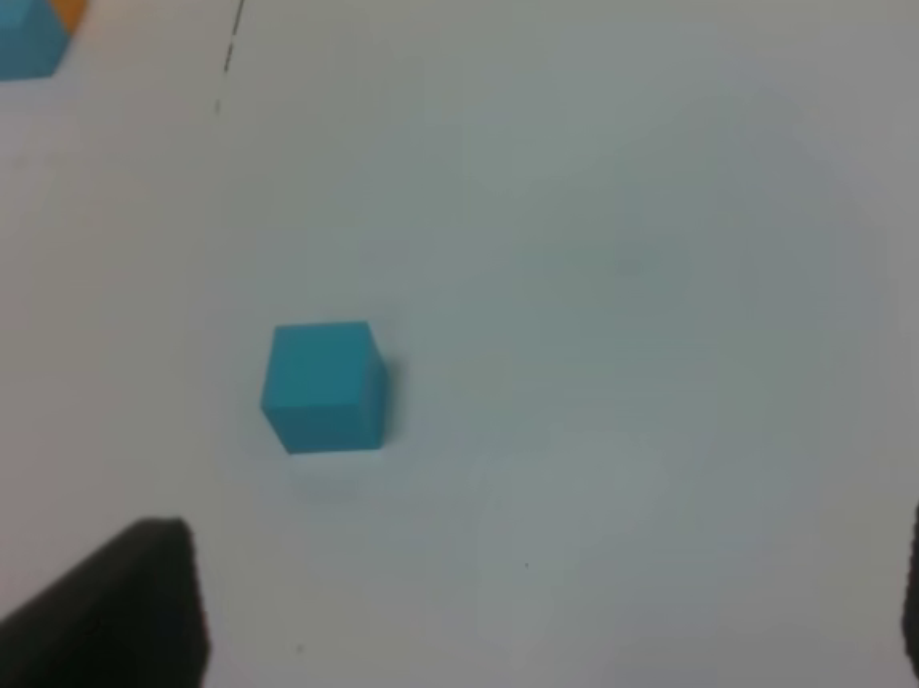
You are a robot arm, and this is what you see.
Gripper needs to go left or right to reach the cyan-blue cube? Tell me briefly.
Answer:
Left, as far as I can tell.
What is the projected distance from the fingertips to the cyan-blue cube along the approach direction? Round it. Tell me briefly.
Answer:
About 25 cm along the axis.
